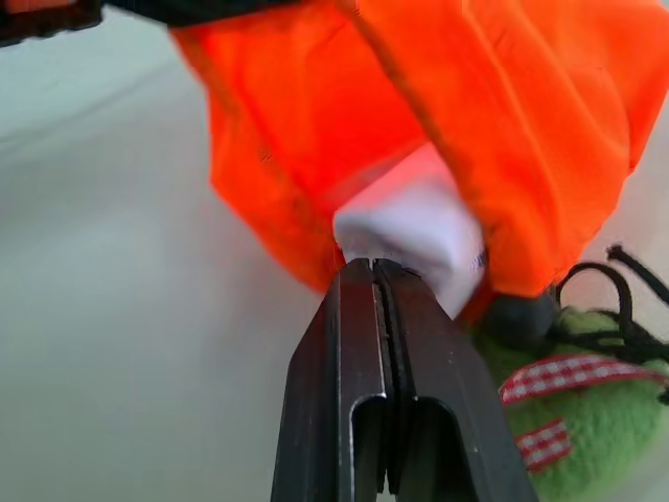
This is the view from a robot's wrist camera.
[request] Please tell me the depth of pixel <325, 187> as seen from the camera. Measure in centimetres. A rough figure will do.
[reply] 11 centimetres.
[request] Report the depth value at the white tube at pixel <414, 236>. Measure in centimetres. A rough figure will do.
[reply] 8 centimetres.
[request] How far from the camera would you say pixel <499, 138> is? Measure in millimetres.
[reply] 83 millimetres.
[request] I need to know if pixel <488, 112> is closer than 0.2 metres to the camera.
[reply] Yes.
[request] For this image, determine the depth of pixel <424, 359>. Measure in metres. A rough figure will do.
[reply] 0.06 metres.
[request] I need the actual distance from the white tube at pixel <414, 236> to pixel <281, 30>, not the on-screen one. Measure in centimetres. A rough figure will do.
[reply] 6 centimetres.
